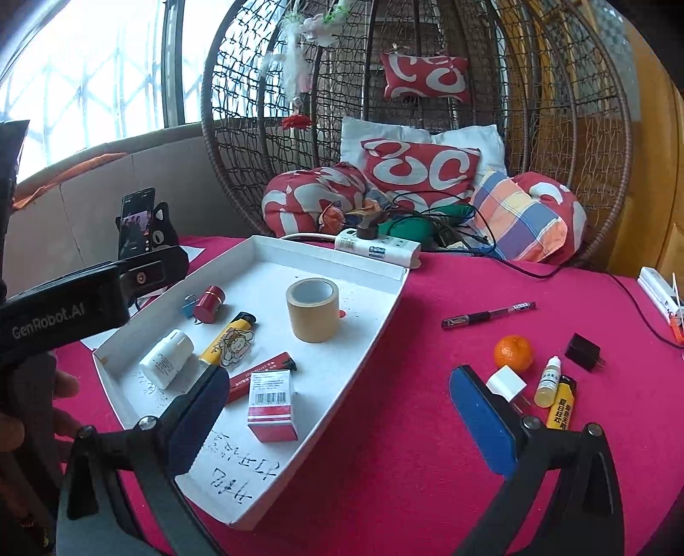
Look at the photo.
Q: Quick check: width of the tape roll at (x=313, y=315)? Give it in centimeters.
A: Around 5 cm across.
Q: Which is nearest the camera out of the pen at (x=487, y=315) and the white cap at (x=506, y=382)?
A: That would be the white cap.
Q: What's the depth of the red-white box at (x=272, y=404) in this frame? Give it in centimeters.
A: Looks like 17 cm.
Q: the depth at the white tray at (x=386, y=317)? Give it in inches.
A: About 9 in.
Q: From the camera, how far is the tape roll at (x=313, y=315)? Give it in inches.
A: Looks like 10 in.
